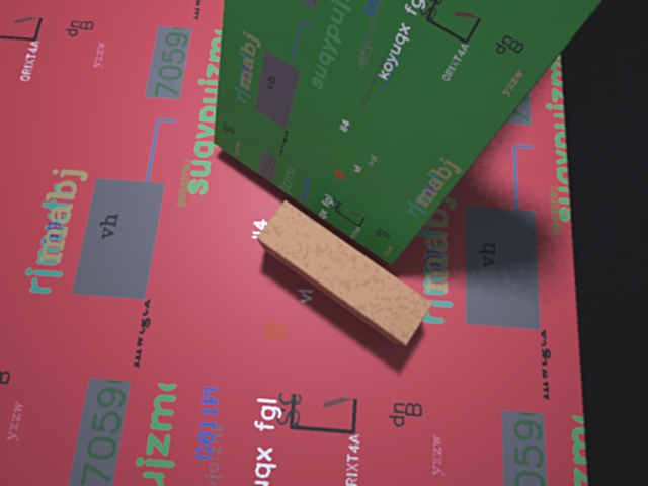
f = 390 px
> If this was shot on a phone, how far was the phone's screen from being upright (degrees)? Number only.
77
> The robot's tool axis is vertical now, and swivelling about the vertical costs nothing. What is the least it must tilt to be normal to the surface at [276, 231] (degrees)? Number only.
0
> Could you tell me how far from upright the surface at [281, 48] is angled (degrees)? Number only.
28
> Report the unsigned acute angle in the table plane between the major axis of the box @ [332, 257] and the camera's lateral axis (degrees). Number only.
36
